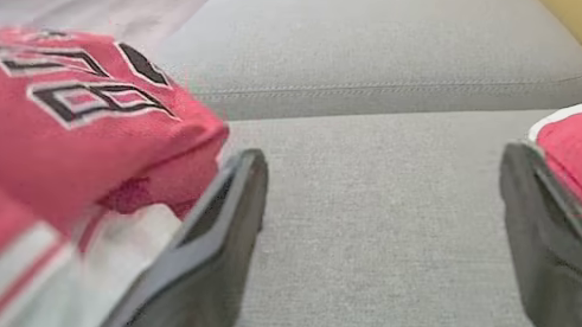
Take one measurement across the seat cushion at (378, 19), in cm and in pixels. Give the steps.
Actual span ≈ 49.6 cm
Edges: (183, 27), (549, 13)
Span in pixels = √((549 - 183)² + (27 - 13)²) = 366 px
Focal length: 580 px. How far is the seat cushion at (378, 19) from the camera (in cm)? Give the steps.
Distance = focal length × actual span / span in pixels = 580 × 49.6 / 366 = 78.6 cm
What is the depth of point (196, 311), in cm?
7.7
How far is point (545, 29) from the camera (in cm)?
73.6
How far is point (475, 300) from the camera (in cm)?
26.2
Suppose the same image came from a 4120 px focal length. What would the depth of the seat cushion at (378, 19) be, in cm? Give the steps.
Distance = focal length × actual span / span in pixels = 4120 × 49.6 / 366 = 558.3 cm
